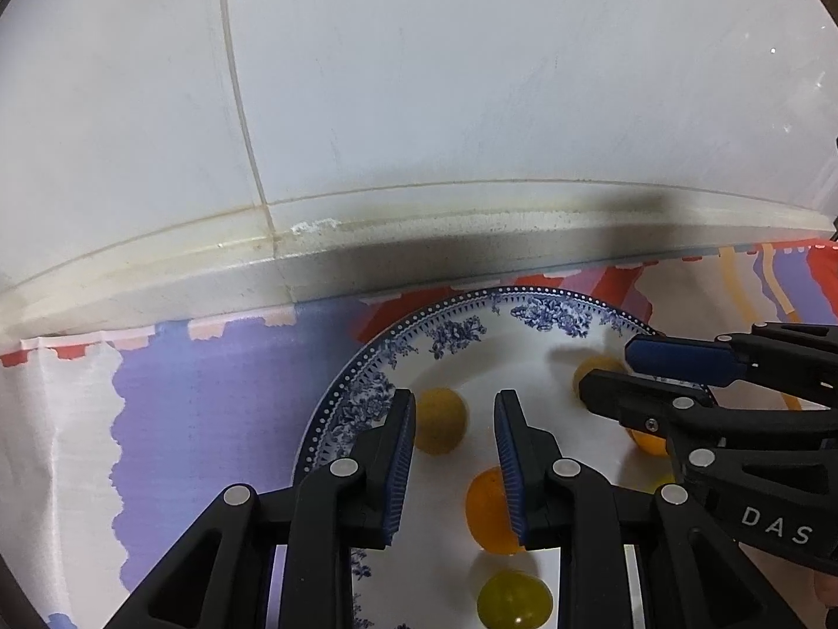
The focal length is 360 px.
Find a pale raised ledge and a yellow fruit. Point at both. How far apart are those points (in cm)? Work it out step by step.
Pale raised ledge: pixel (401, 238), depth ≈ 16.2 cm
Yellow fruit: pixel (440, 420), depth ≈ 14.7 cm
Gap across the image ≈ 8.1 cm
Depth gap = 16.2 − 14.7 = 1.5 cm
Distance = √(gap across the image² + depth gap²) = √(8.1² + 1.5²) = 8.2 cm
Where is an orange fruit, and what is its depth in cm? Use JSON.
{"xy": [489, 512], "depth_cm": 11.3}
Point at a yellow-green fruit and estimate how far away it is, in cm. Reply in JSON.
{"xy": [513, 602], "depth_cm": 9.5}
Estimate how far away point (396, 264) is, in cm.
17.1
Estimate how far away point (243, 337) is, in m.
0.16
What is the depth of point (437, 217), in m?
0.17
